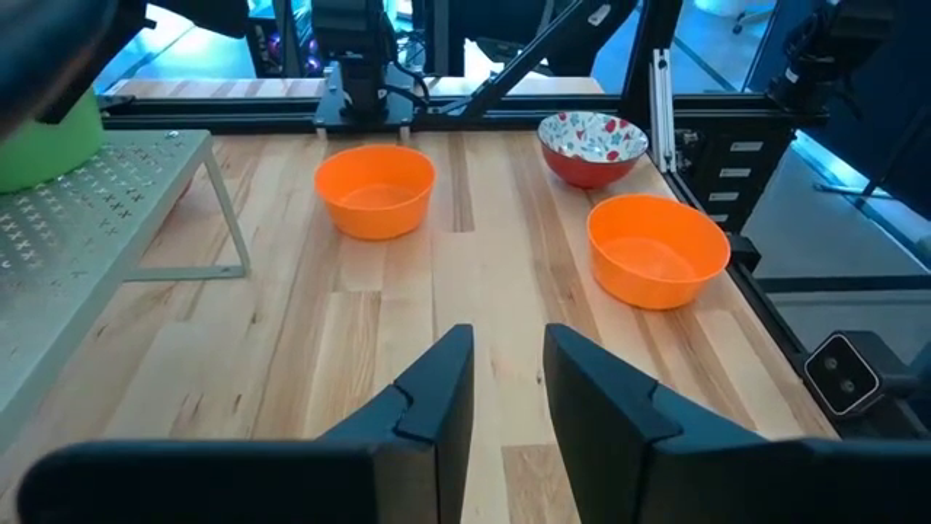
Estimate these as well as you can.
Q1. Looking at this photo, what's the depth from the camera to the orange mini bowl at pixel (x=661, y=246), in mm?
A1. 456

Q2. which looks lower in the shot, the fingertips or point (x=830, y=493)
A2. point (x=830, y=493)

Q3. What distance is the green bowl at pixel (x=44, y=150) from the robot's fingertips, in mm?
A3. 312

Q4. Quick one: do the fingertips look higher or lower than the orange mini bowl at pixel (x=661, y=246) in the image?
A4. lower

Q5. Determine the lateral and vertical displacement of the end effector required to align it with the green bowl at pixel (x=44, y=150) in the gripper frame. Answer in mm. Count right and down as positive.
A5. [-256, -26]

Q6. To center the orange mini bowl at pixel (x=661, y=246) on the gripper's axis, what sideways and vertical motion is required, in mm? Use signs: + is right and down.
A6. [+175, +82]

